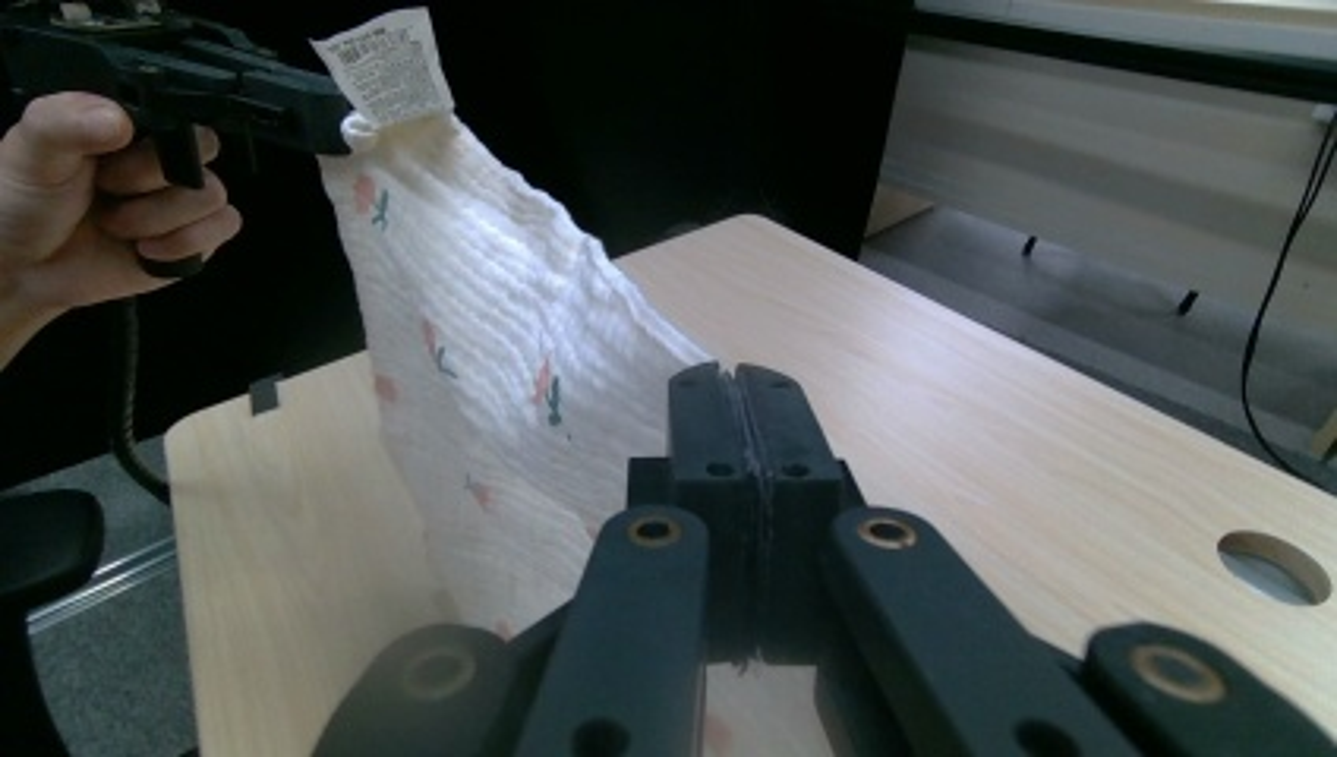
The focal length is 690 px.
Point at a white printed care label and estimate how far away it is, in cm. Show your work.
Location: (383, 61)
Opposite edges: (341, 84), (435, 57)
Size in pixels = √((435 - 341)² + (84 - 57)²) = 98 px
True size ≈ 3.3 cm
Depth = focal length · true size / size in pixels = 690 · 3.3 / 98 = 23.2 cm
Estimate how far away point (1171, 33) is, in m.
1.101
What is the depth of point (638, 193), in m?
1.100
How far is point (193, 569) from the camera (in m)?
0.420
